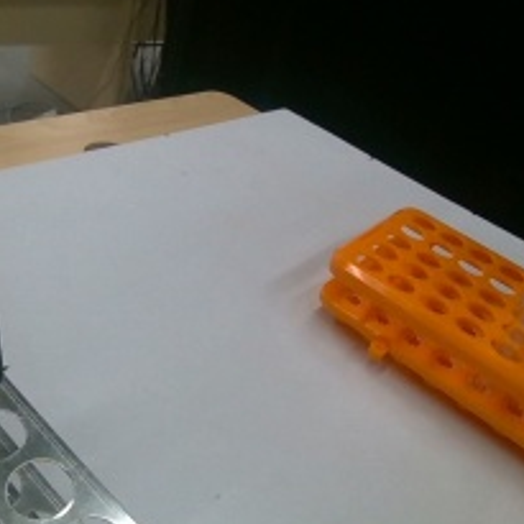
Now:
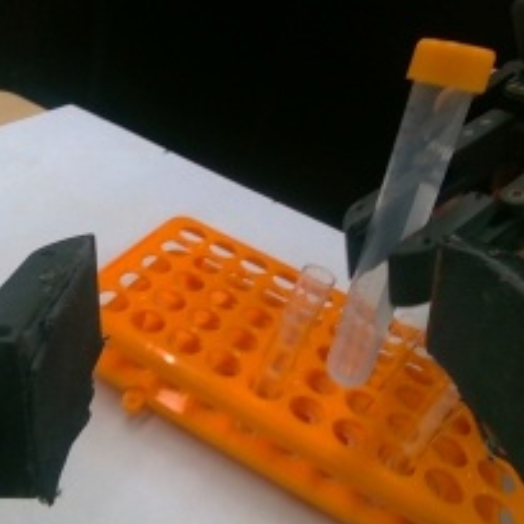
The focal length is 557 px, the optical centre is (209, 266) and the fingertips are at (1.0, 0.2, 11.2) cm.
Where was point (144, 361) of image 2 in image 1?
[396, 314]
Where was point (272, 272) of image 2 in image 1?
[497, 264]
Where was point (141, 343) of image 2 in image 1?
[399, 298]
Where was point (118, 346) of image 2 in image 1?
[375, 298]
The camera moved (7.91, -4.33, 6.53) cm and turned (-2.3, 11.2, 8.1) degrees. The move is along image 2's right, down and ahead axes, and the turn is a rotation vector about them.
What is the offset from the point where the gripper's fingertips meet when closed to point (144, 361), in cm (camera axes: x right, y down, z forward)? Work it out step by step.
Same point in image 1: (396, 314)
Lens distortion: small
Without the rotation = (396, 314) rotated by (2.3, -11.2, -8.1) degrees = (284, 272)
Disparity in x = 284 − 144 = 140 px
Pixels from centre = 284 − 209 = 75 px
Depth = (focal length × move right − pixels from centre × move ahead) / disparity = (557 × 7.91 − 75 × 6.53) / 140 = (4405.87 − 489.75) / 140 = 3916.12 / 140 = 28.0 cm
Right of the camera = (x − centre x) × depth / focal length = (144 − 209) × 28.0 / 557 = -3.3 cm
Down from the camera = (y − centre y) × depth / focal length = (361 − 266) × 28.0 / 557 = 4.8 cm
Offset = (right, down, depth) − fingertips = (-3.3, 4.8, 28.0) − (1.0, 0.2, 11.2) = (-4.3, 4.6, 16.8) cm
Between the fingers? no
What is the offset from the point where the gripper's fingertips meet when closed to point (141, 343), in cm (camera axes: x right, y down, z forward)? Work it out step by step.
Same point in image 1: (399, 298)
Lens distortion: small
Without the rotation = (399, 298) rotated by (2.3, -11.2, -8.1) degrees = (285, 256)
Disparity in x = 285 − 141 = 144 px
Pixels from centre = 285 − 209 = 76 px
Depth = (focal length × move right − pixels from centre × move ahead) / disparity = (557 × 7.91 − 76 × 6.53) / 144 = (4405.87 − 496.28) / 144 = 3909.59 / 144 = 27.1 cm
Right of the camera = (x − centre x) × depth / focal length = (141 − 209) × 27.1 / 557 = -3.3 cm
Down from the camera = (y − centre y) × depth / focal length = (343 − 266) × 27.1 / 557 = 3.7 cm
Offset = (right, down, depth) − fingertips = (-3.3, 3.7, 27.1) − (1.0, 0.2, 11.2) = (-4.3, 3.5, 15.9) cm
Between the fingers? no
